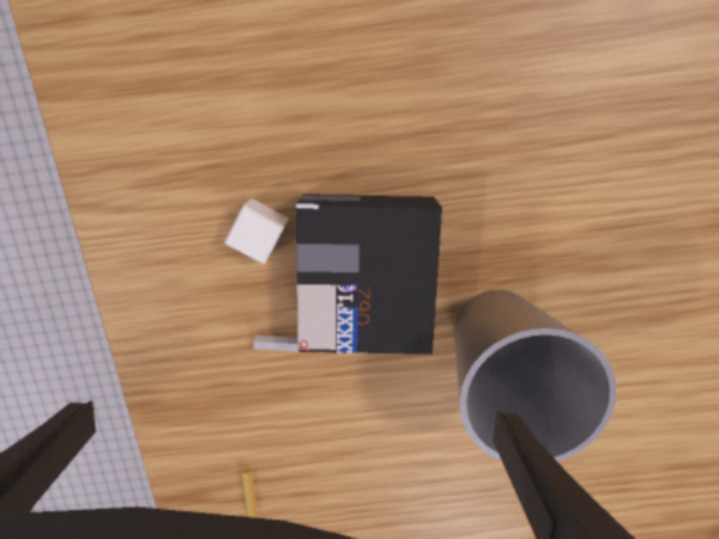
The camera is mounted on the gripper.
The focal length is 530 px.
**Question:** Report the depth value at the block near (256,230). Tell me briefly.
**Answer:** Somewhere near 281 millimeters.

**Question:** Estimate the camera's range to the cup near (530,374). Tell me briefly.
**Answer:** Estimated at 307 millimeters.

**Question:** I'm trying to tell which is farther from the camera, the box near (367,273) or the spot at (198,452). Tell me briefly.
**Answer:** the spot at (198,452)

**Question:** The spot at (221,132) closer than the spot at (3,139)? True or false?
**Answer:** True.

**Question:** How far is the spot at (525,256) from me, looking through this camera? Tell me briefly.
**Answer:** Roughly 310 millimeters.

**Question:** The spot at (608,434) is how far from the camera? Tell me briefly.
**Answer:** Roughly 345 millimeters.

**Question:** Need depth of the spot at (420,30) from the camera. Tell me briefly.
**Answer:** I'd say 274 millimeters.

